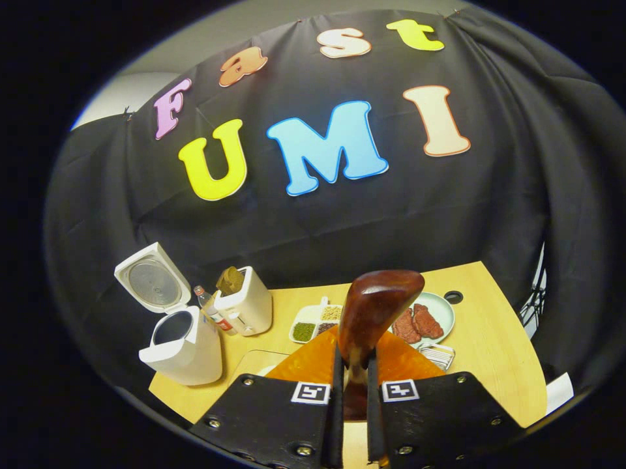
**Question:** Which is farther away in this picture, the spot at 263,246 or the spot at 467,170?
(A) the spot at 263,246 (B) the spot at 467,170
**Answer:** A

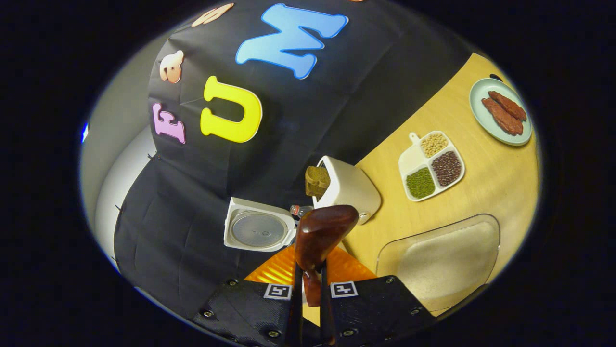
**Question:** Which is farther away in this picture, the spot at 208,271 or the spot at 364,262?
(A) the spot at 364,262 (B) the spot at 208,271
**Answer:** B

